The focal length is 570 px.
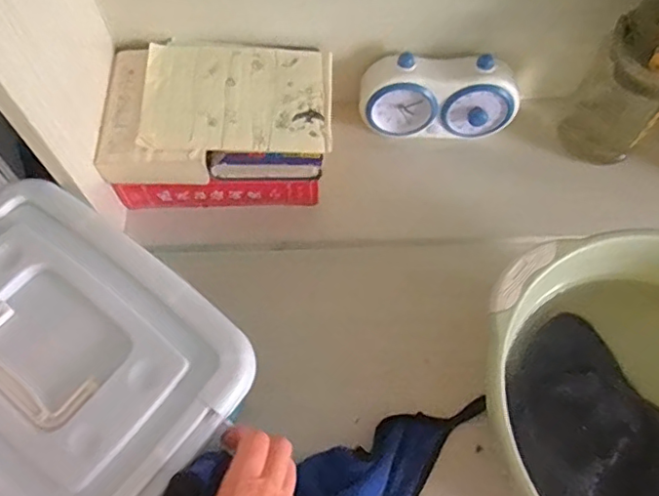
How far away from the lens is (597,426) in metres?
0.504

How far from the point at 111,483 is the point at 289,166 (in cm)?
32.1

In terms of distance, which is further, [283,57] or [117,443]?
[283,57]

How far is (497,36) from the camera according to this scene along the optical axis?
61.8 cm

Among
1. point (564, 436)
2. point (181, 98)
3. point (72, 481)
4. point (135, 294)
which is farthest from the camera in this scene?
point (181, 98)

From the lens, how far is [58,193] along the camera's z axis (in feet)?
1.594

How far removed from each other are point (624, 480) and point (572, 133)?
0.374 m

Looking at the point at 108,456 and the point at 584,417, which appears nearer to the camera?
the point at 108,456

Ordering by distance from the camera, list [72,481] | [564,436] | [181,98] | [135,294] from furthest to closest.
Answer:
1. [181,98]
2. [564,436]
3. [135,294]
4. [72,481]

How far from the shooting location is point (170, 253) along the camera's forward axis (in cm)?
62.9

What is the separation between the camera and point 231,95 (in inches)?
23.18

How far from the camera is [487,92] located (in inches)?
24.57

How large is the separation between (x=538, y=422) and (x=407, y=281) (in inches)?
7.52

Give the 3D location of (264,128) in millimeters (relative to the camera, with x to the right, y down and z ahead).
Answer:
(-65, -119, 573)

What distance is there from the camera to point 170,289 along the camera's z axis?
0.450 meters

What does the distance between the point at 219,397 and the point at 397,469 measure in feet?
0.699

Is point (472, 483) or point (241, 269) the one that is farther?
point (241, 269)

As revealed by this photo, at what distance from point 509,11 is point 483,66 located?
59 mm

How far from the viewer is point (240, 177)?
586mm

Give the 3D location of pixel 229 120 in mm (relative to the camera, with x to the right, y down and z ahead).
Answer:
(-100, -128, 576)

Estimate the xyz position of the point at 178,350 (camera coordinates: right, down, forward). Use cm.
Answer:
(-11.3, 7.6, 43.1)

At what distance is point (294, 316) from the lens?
24.28 inches

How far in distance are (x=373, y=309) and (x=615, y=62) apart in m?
0.335
